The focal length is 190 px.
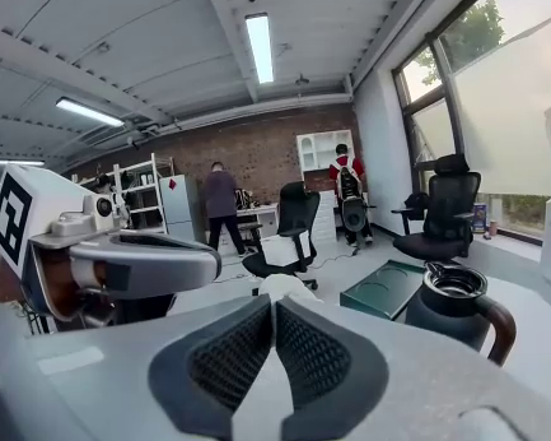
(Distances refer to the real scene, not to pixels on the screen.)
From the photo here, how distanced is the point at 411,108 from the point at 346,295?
2.845m

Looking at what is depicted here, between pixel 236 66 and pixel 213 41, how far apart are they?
0.617m

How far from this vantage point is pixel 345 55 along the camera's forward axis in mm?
2134

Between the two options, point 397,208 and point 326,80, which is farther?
point 326,80

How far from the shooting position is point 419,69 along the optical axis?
5.516 ft

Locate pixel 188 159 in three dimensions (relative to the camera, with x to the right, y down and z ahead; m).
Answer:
(-1.731, -1.187, 3.520)

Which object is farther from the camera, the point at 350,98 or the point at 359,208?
the point at 350,98

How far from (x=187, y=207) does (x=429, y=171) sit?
375.3 cm

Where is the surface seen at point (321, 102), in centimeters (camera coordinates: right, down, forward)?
(84.5, -212.7, 307.6)

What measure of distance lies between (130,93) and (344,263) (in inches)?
154.38

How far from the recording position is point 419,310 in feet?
0.763

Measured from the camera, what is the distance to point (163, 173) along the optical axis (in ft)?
11.525

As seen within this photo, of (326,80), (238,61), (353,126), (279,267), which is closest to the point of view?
(279,267)

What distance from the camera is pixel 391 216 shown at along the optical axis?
8.991ft

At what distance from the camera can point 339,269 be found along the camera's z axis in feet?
7.051

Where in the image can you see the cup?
(453,311)

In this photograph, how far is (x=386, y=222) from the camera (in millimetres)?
2930

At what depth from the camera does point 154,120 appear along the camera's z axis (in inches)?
116.22
